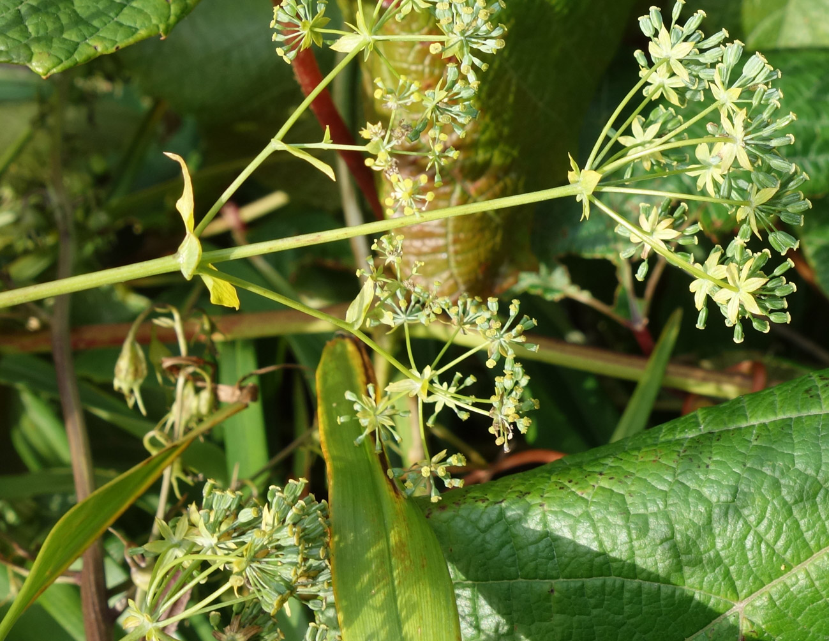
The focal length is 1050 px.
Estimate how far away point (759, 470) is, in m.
0.15
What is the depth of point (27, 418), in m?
0.21
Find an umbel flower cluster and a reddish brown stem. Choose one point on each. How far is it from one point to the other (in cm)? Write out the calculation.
Umbel flower cluster: pixel (433, 379), depth: about 13.8 cm
Reddish brown stem: pixel (336, 127), depth: about 17.7 cm
Gap in the image plane: about 4.3 cm
Depth gap = 17.7 - 13.8 = 3.9 cm
Straight-line distance = sqrt(gap in the image plane^2 + depth gap^2) = sqrt(4.3^2 + 3.9^2) = 5.8 cm
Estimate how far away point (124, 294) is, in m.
0.23
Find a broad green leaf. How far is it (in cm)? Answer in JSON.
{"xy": [376, 525], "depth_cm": 14.4}
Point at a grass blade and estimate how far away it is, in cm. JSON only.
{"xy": [648, 382], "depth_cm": 19.6}
